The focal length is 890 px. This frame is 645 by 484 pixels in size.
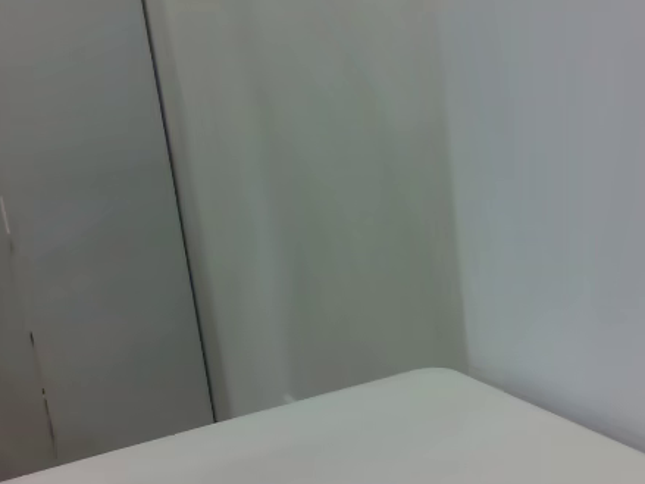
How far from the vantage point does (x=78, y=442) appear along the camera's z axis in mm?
2119

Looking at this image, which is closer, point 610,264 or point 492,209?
point 610,264

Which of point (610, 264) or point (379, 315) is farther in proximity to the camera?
point (379, 315)

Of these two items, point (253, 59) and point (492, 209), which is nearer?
point (492, 209)

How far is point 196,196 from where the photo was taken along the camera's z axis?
195.6 centimetres

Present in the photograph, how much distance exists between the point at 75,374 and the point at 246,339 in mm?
505

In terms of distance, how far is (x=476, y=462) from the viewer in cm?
63.9

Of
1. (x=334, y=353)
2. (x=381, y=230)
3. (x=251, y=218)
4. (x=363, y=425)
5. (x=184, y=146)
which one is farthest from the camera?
(x=184, y=146)

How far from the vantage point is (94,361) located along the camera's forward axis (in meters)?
2.101

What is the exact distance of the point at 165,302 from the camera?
212.5 centimetres

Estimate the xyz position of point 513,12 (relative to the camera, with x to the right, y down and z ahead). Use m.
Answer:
(0.142, -0.171, 0.673)

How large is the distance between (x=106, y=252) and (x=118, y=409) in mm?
382

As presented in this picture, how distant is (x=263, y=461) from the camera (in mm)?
685

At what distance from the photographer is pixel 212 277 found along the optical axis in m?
1.971

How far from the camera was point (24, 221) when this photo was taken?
202.3 cm

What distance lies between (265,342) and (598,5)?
122.3 centimetres

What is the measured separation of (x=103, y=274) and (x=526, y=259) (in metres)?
1.529

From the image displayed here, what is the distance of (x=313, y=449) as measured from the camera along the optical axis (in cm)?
69.7

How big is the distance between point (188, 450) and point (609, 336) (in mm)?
341

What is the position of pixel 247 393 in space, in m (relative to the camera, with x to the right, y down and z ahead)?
(-0.162, 0.327, 1.910)

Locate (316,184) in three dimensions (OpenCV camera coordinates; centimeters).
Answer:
(-0.9, -8.8, 137.0)

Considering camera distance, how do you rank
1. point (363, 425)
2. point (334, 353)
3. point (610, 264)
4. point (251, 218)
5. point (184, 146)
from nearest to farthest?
1. point (610, 264)
2. point (363, 425)
3. point (334, 353)
4. point (251, 218)
5. point (184, 146)

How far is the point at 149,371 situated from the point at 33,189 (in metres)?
0.503
